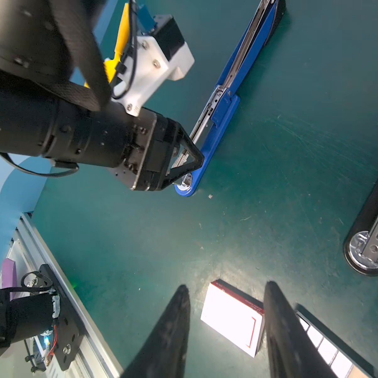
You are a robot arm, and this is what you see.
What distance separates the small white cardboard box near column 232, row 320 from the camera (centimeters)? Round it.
23 centimeters
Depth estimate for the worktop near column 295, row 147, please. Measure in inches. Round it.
9 inches
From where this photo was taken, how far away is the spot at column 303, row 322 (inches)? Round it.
8 inches
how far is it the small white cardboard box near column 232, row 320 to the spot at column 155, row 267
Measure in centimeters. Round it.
14 centimeters
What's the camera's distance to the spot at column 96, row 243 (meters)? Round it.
0.43 meters
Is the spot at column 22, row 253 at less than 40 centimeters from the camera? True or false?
false
